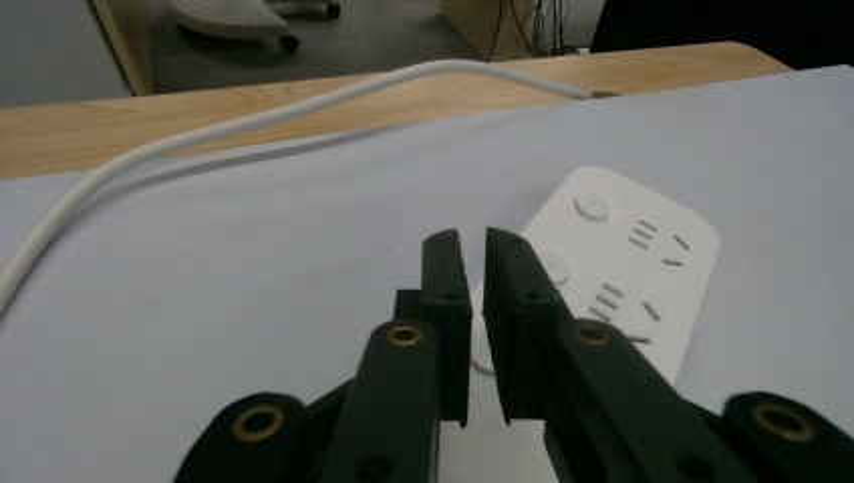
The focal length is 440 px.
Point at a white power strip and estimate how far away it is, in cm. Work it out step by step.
Pixel: (623, 244)
Edges: (546, 202), (698, 308)
Span in the image = √((698 − 546)² + (308 − 202)²) = 185 px
Physical span ≈ 6.7 cm
Depth = focal length × physical span ÷ span in the image = 440 × 6.7 ÷ 185 = 15.9 cm
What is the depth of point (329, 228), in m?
0.198
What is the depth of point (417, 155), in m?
0.240
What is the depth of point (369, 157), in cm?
23.4
